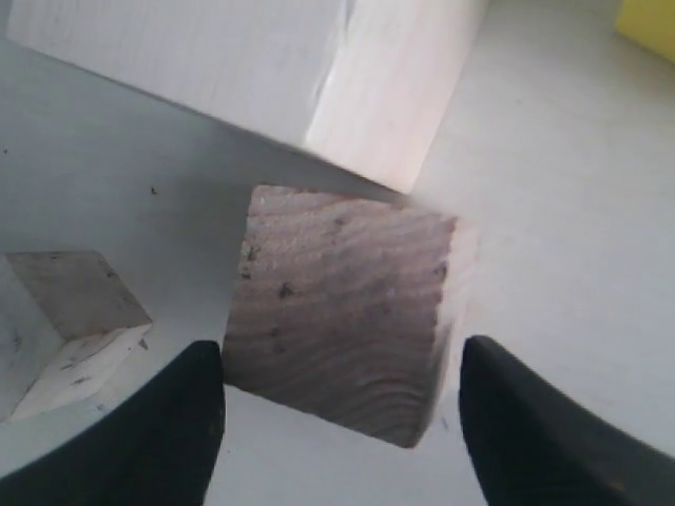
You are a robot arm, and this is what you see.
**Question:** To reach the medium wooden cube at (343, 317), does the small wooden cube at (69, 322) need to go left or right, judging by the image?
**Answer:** right

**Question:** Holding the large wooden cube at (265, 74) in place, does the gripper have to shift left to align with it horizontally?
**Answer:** yes

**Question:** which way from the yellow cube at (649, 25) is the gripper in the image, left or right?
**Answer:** left

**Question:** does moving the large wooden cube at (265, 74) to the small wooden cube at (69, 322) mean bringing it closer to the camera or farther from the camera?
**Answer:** farther

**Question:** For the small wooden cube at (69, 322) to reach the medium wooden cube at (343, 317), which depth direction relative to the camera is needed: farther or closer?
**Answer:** closer

